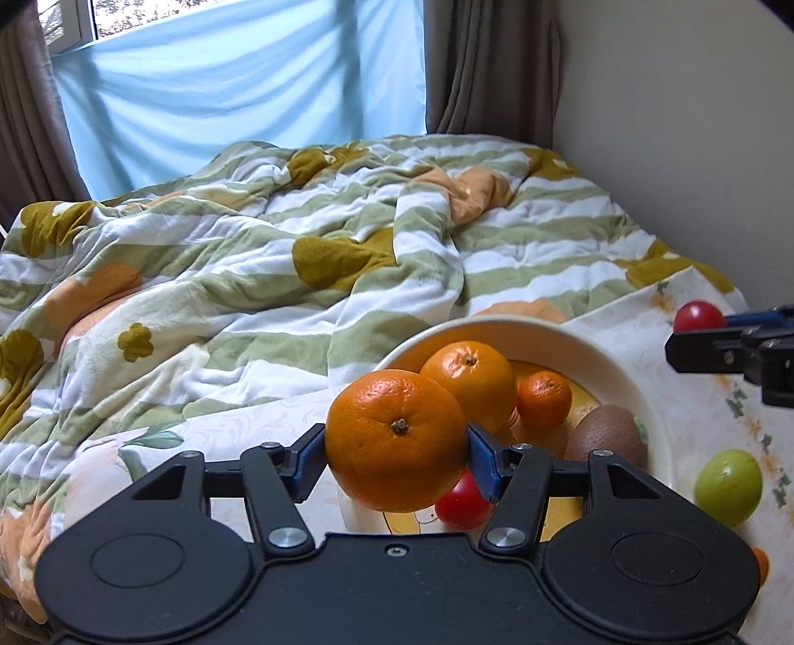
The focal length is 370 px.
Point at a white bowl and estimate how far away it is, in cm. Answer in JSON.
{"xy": [533, 341], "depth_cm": 23.7}
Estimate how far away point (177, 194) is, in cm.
72.2
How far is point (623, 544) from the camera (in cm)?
5.2
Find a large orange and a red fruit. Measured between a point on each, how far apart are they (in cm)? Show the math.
Large orange: pixel (395, 430), depth ≈ 11.7 cm
Red fruit: pixel (698, 314), depth ≈ 12.1 cm
Gap in the image plane ≈ 13.8 cm
Depth gap = 12.1 - 11.7 = 0.4 cm
Total distance = √(gap in the image plane² + depth gap²) = √(13.8² + 0.4²) = 13.8 cm
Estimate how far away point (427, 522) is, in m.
0.183
